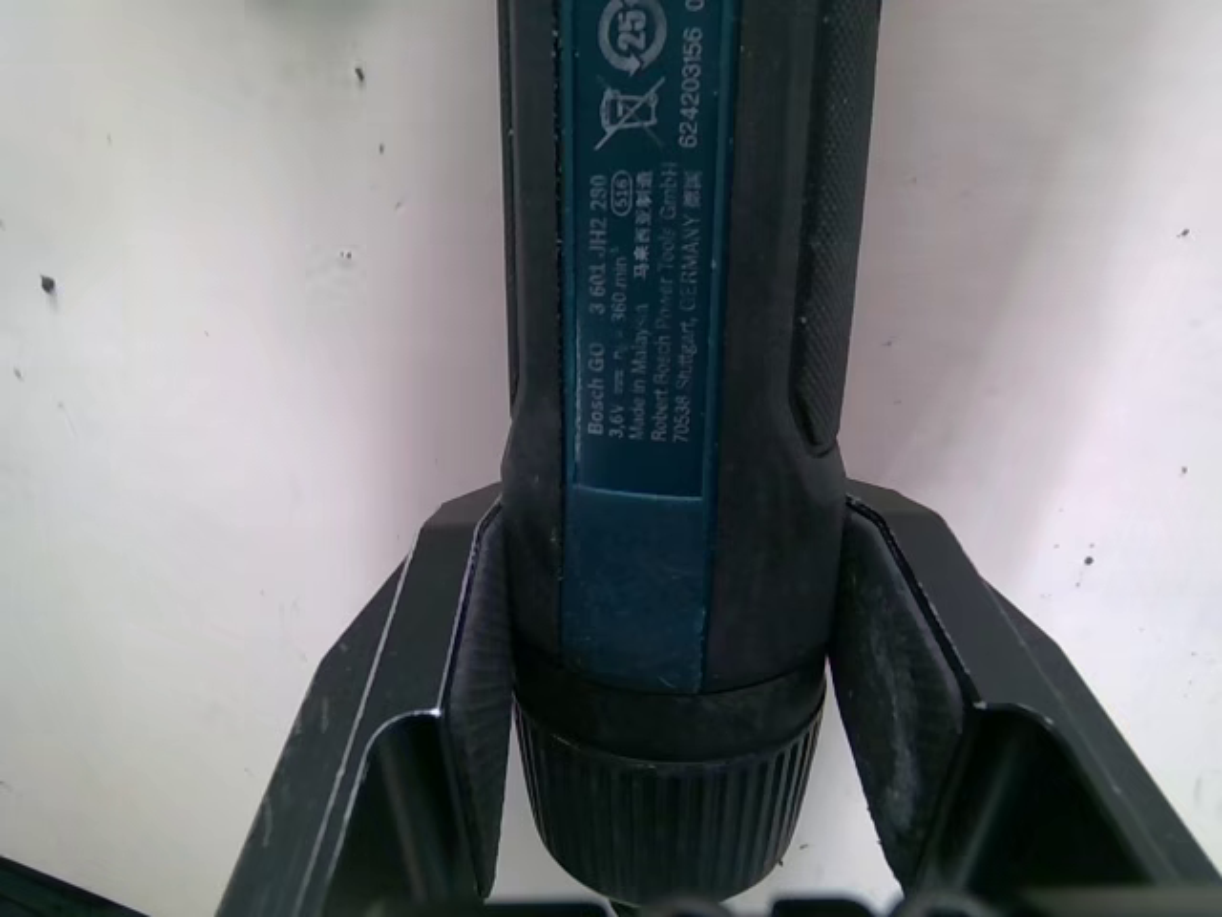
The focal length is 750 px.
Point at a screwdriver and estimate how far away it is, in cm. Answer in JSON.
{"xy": [690, 134], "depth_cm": 6.1}
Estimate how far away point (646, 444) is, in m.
0.068
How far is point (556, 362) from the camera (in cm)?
6.9
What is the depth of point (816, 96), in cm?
6.1
